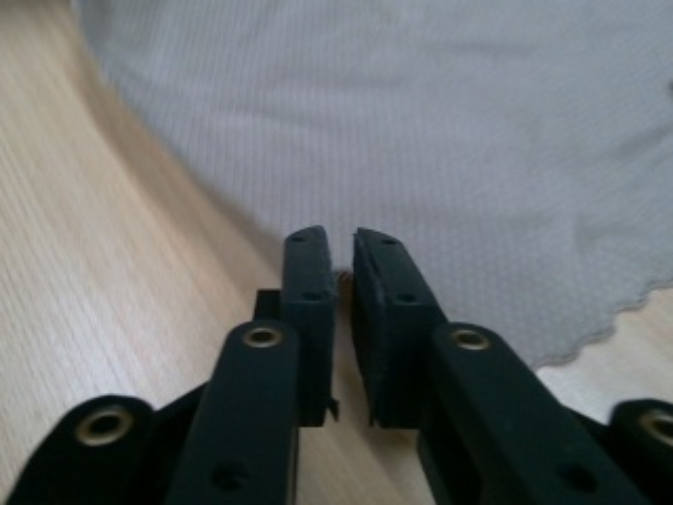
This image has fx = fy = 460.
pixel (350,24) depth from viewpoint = 18.5 cm
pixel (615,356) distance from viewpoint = 12.7 cm
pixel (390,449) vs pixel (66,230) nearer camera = pixel (390,449)
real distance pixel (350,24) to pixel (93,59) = 10.3 cm
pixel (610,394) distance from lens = 12.3 cm
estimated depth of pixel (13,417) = 11.4 cm
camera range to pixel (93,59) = 17.4 cm
